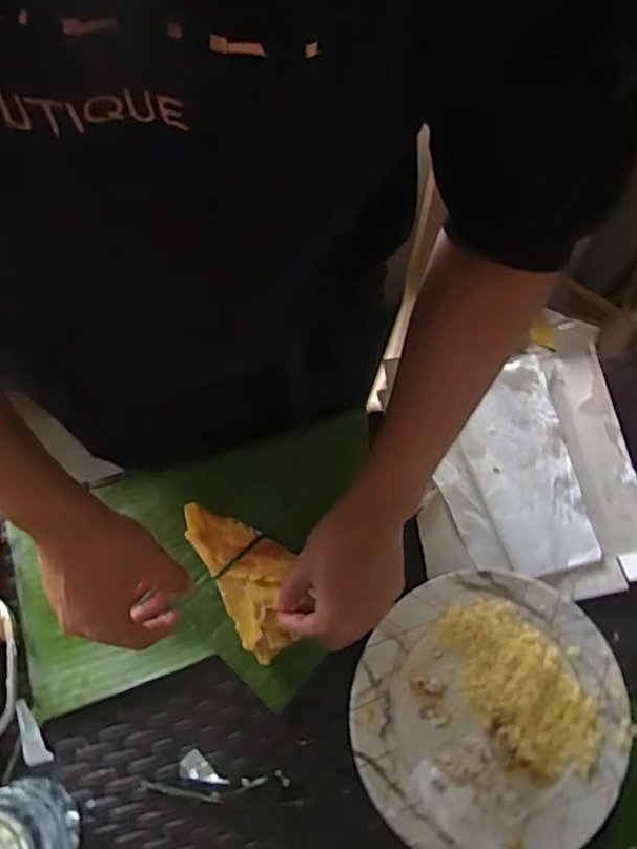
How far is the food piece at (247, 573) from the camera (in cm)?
52.5
